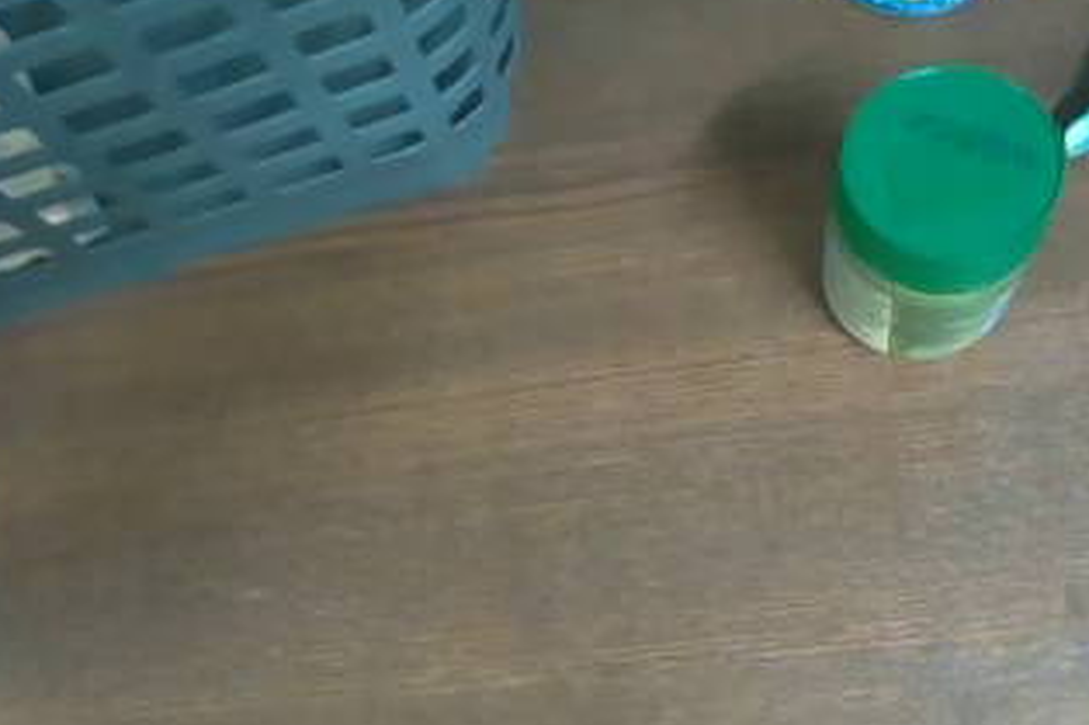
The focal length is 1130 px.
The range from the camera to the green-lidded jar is 13.2 in.
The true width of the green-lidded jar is 2.4 in.
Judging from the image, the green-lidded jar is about 3.8 in long.
